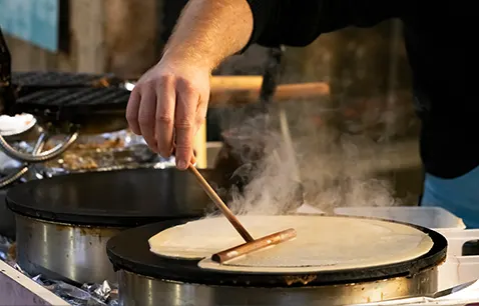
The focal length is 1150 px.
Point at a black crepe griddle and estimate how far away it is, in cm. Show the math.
Pixel: (190, 273)
Opposite edges: (109, 258), (437, 264)
Size in the image = √((437 − 109)² + (264 − 258)²) = 328 px
Real size ≈ 36.2 cm
Depth = focal length × real size / size in the image = 1150 × 36.2 / 328 = 126.9 cm
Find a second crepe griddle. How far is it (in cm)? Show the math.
Pixel: (112, 198)
Opposite edges: (6, 200), (206, 196)
Size in the image = √((206 − 6)² + (200 − 196)²) = 200 px
Real size ≈ 28.0 cm
Depth = focal length × real size / size in the image = 1150 × 28.0 / 200 = 161.0 cm
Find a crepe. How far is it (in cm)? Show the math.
Pixel: (299, 250)
Opposite edges: (148, 240), (431, 244)
Size in the image = √((431 − 148)² + (244 − 240)²) = 283 px
Real size ≈ 33.6 cm
Depth = focal length × real size / size in the image = 1150 × 33.6 / 283 = 136.5 cm
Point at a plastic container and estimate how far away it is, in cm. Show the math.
Pixel: (409, 215)
Opposite edges: (336, 208), (463, 222)
Size in the image = √((463 − 336)² + (222 − 208)²) = 128 px
Real size ≈ 18.8 cm
Depth = focal length × real size / size in the image = 1150 × 18.8 / 128 = 168.9 cm
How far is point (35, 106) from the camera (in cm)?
184.3
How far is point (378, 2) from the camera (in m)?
1.877
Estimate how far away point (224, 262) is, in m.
1.281
